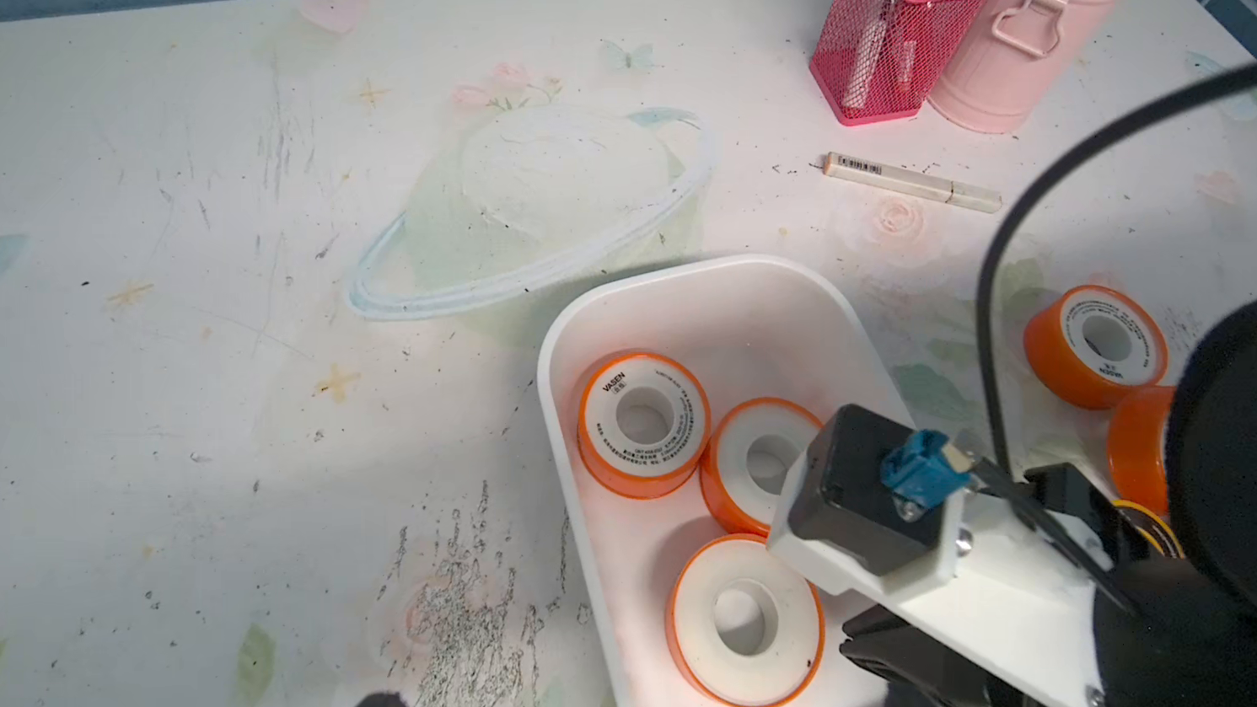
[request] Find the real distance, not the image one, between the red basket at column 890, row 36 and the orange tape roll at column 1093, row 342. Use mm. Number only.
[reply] 230
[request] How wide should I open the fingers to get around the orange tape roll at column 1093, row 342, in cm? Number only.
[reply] 8.0
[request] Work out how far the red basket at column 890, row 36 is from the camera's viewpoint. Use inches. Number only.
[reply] 15.4
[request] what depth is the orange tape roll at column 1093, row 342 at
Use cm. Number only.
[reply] 35.2
